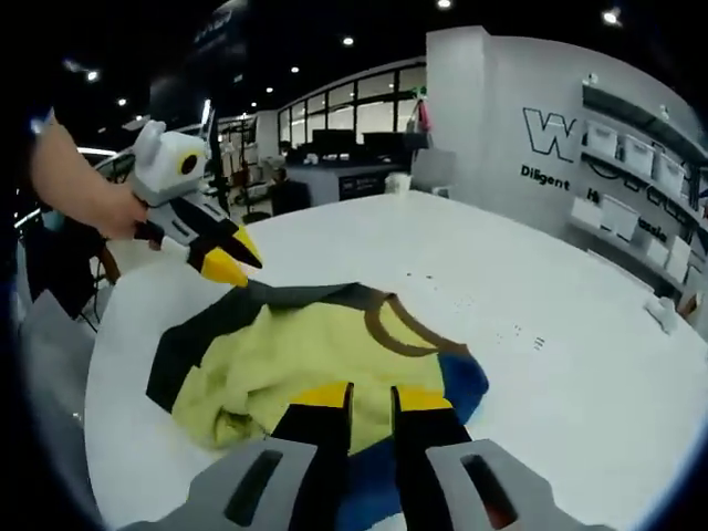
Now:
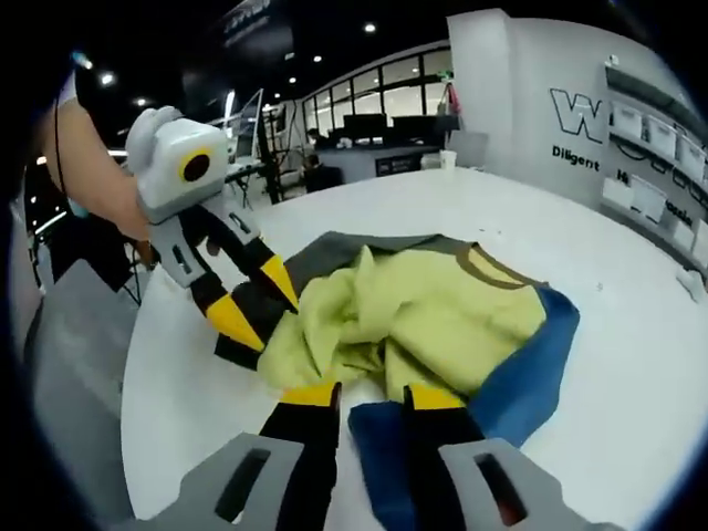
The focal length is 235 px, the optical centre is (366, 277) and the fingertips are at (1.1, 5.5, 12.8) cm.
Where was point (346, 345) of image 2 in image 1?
[228, 413]
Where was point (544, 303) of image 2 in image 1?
[446, 376]
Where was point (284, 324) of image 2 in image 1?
[190, 379]
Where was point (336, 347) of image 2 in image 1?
[222, 412]
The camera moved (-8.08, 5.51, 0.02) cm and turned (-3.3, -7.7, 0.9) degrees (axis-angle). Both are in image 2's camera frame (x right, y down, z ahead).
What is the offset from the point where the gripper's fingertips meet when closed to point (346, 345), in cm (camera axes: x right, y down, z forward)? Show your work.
Match in image 1: (228, 413)
Lens distortion: too large to triangulate
Estimated depth ≈ 17.4 cm
Right of the camera ≈ -1.5 cm
Down from the camera ≈ 5.3 cm
Offset = (right, down, depth) - fingertips = (-1.5, 5.3, 17.4) - (1.1, 5.5, 12.8) = (-2.6, -0.2, 4.6) cm
Is that point where the fingertips would close? no
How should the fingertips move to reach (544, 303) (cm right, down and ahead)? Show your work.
Match in image 1: (446, 376)
Lens distortion: too large to triangulate
Estimated depth ≈ 19.8 cm
Right of the camera ≈ 19.1 cm
Down from the camera ≈ 2.9 cm
Offset = (right, down, depth) - fingertips = (19.1, 2.9, 19.8) - (1.1, 5.5, 12.8) = (18.0, -2.6, 7.0) cm
Is that point where the fingertips would close? no
